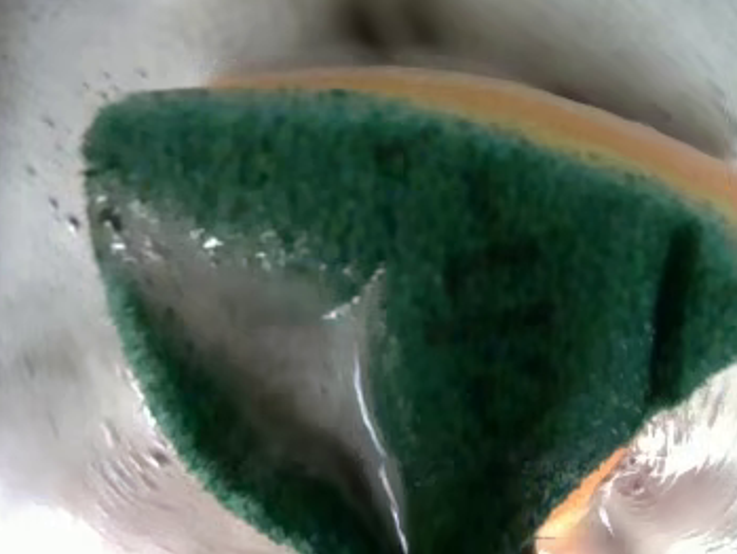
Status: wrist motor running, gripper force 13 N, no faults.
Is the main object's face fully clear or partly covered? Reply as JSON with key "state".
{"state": "partly covered"}
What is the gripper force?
The gripper force is 13 N.
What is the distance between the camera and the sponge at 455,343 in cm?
Approximately 7.6 centimeters
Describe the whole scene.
A dark green, rough-textured pad, which looks like the scouring side of a sponge, fills most of the view. An orange layer shows along its edge, and a smooth greyish patch covers part of the green. The surroundings are pale grey and shiny, with blurry reflections.
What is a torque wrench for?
A torque wrench is used to tighten a bolt or nut to a set torque.
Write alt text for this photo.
A close-up of a rough green pad with an orange edge against a shiny pale grey surface.
